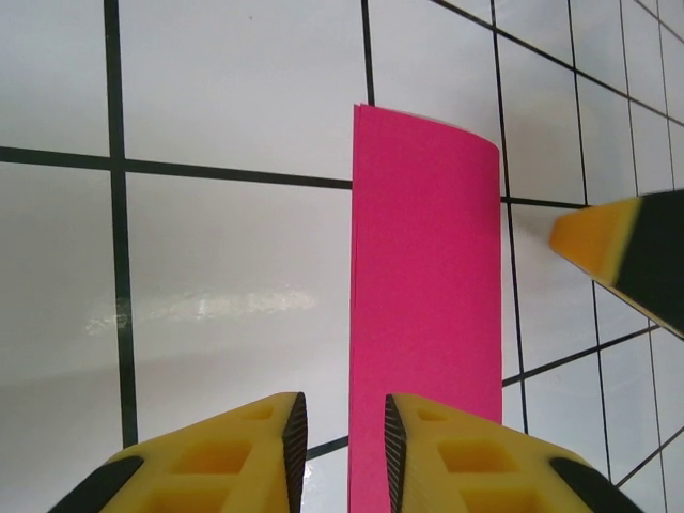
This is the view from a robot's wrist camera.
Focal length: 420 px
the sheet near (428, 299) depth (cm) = 19
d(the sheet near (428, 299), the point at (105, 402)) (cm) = 13
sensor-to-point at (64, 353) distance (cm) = 11
